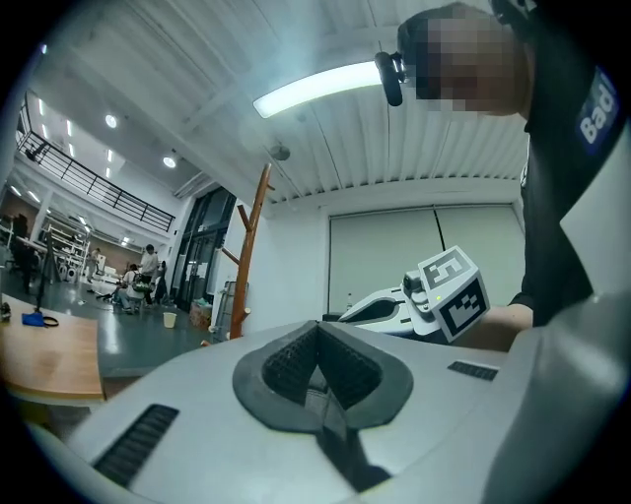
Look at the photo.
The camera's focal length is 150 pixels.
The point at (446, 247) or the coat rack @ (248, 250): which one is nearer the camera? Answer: Pretty sure it's the coat rack @ (248, 250).
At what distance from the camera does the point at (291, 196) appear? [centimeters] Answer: The camera is 252.0 centimeters from the point at (291, 196).
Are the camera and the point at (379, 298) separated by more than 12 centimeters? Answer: Yes
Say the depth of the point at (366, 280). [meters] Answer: It's 2.000 meters away.
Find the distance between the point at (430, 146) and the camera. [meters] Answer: About 1.301 meters.
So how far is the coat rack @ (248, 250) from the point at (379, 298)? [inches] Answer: 15.2 inches
